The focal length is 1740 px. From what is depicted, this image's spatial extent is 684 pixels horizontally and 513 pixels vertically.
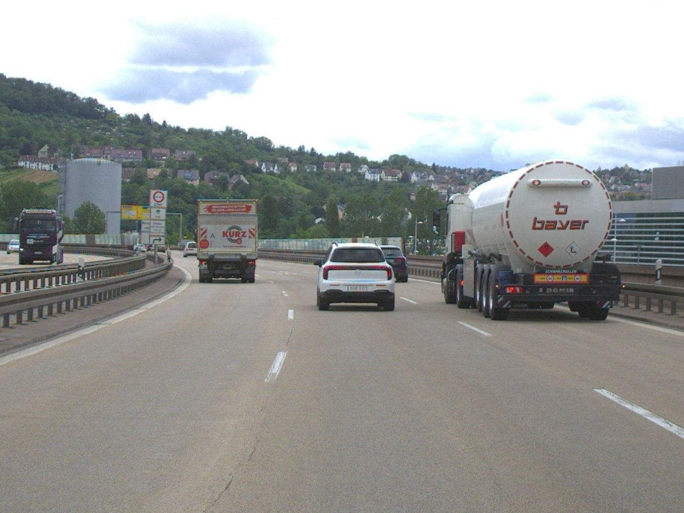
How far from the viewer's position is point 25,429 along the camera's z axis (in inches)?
569

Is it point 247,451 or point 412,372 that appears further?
point 412,372

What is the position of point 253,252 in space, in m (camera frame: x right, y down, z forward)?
(-3.68, -0.17, 72.23)

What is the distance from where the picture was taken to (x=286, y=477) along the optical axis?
11444 mm

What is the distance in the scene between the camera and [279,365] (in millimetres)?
22328

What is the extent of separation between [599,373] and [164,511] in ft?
38.9

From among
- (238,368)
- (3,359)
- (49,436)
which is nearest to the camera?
(49,436)

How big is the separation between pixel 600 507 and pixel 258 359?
13.5 meters

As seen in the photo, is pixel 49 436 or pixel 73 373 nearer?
pixel 49 436

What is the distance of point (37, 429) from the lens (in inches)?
564

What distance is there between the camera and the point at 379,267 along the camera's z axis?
41.3 metres

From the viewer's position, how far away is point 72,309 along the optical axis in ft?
121

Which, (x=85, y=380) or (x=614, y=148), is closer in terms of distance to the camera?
(x=85, y=380)

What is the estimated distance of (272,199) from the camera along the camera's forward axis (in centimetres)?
7213

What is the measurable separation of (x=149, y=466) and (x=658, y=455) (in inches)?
149

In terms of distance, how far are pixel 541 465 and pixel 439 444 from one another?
4.42 feet

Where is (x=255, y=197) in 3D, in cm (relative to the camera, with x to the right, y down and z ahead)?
(-361, -244, 7235)

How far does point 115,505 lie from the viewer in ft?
33.6

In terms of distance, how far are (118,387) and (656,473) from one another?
8.35 meters

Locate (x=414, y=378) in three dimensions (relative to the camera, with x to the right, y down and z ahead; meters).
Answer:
(0.83, 1.40, 19.99)

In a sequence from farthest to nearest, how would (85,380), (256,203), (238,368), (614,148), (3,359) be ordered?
(256,203), (614,148), (3,359), (238,368), (85,380)

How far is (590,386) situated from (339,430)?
5627 millimetres

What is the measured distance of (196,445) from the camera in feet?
43.4
